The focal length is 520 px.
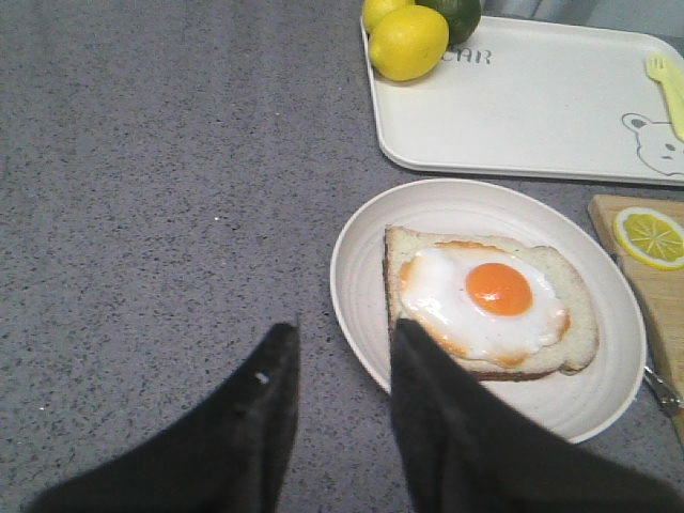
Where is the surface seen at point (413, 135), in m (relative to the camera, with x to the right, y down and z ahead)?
(0.062, -0.086, 0.462)

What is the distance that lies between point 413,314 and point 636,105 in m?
0.40

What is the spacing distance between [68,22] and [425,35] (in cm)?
33.9

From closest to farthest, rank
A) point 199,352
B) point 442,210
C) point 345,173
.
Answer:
point 199,352, point 442,210, point 345,173

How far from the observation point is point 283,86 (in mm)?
486

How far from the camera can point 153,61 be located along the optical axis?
1.584 feet

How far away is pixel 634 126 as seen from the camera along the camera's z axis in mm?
521

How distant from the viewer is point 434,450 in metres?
0.08

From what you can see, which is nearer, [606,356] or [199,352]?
[199,352]

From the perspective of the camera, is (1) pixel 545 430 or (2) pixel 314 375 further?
(2) pixel 314 375

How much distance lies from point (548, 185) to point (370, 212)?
178 millimetres

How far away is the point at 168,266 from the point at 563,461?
304mm

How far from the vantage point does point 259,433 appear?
79 millimetres

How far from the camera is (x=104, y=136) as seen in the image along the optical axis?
0.41 m

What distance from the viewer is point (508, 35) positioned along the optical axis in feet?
2.00

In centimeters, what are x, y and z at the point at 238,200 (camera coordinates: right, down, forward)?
(-7.6, -2.4, 38.3)

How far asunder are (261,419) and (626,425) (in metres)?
0.30

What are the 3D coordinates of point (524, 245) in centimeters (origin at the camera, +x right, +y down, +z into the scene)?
(13.1, 0.9, 38.0)

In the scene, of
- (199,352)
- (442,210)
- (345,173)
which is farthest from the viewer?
(345,173)

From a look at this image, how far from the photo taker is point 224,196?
1.260 ft

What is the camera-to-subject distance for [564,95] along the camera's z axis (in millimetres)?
543

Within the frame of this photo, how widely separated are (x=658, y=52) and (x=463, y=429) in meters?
0.70

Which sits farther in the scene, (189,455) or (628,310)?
(628,310)
